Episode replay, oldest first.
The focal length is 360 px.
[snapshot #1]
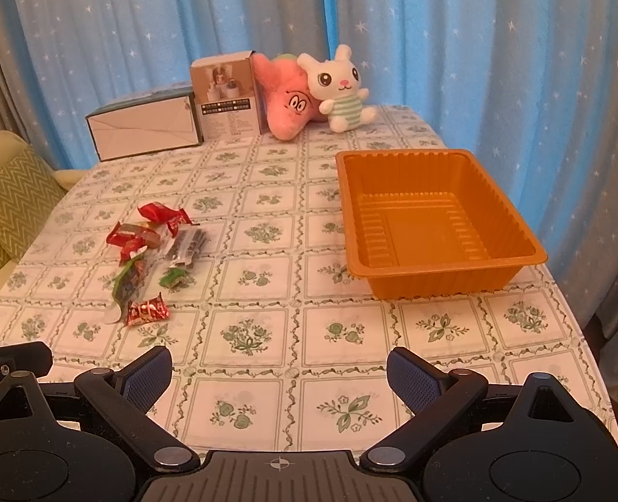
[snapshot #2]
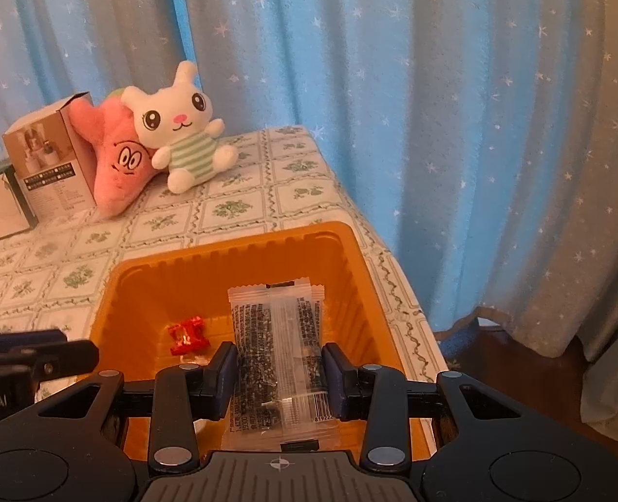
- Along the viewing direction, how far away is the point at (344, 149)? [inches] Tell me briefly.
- 30.7 inches, roughly.
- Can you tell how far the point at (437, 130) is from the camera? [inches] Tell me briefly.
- Approximately 27.7 inches.
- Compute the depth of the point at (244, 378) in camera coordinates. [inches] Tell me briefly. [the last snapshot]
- The depth is 5.2 inches.
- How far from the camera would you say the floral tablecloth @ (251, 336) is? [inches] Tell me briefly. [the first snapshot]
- 14.5 inches.
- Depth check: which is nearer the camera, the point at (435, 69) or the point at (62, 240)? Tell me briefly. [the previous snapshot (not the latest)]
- That's the point at (62, 240).
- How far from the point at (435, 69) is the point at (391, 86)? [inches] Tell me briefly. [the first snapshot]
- Close to 5.5 inches.
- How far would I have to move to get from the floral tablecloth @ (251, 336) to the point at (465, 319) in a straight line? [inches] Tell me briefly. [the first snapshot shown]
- Best guess: 8.9 inches.
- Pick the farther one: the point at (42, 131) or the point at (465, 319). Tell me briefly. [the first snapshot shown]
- Looks like the point at (42, 131).
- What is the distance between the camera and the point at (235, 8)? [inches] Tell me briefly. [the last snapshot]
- The point at (235, 8) sits about 21.6 inches away.
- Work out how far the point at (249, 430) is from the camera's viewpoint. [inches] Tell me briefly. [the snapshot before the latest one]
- Approximately 11.2 inches.
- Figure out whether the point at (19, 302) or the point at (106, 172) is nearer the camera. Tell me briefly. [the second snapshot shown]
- It's the point at (19, 302).
